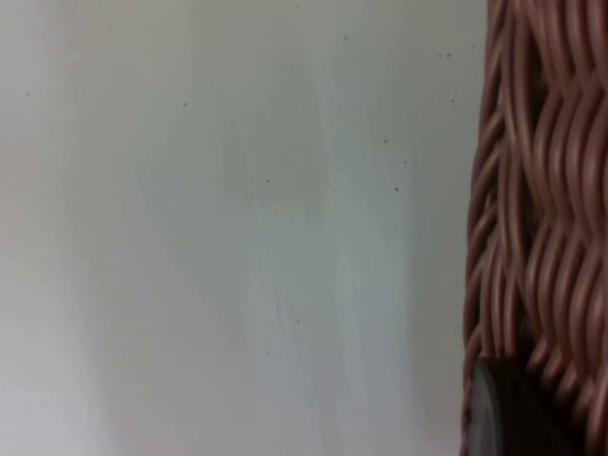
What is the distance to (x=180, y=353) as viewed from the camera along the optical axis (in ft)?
0.731

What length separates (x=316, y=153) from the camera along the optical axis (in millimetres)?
232

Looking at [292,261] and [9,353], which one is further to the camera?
[292,261]

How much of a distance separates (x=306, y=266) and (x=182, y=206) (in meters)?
0.056

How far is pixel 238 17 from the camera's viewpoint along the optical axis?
0.215m

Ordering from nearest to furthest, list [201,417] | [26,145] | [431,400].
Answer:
[26,145] → [201,417] → [431,400]

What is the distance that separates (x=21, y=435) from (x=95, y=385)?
0.095 ft

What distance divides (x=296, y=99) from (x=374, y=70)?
0.035 meters

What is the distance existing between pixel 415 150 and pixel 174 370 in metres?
0.132

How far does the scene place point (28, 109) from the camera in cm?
19.3

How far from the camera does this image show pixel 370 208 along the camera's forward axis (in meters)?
0.244

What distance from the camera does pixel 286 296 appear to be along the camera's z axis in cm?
23.6

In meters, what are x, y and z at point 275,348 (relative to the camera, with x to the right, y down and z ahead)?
(-0.013, 0.045, 0.237)

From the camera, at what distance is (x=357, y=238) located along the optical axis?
24.4cm

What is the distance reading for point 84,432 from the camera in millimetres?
213

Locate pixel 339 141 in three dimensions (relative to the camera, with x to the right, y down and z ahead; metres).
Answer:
(0.013, -0.039, 0.234)

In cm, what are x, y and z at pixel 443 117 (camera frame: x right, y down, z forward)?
(5.8, -5.2, 25.1)

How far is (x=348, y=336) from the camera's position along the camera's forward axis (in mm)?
249

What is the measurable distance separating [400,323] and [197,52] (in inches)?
5.51

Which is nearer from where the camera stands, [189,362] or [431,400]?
[189,362]

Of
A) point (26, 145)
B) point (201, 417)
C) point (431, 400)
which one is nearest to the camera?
point (26, 145)

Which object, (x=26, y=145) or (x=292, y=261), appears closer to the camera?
(x=26, y=145)
